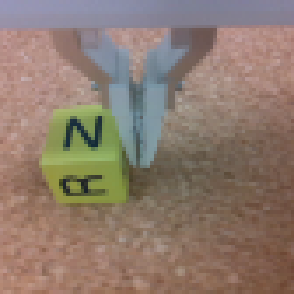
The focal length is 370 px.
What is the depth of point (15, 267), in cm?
16.4
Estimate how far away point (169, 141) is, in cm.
20.7
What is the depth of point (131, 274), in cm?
15.8
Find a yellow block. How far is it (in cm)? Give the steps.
Location: (85, 159)
Opposite edges: (43, 154), (124, 154)
Apparent size = 124 - 43 = 81 px
True size ≈ 4.0 cm
Distance = focal length × true size / apparent size = 370 × 4.0 / 81 = 18.3 cm
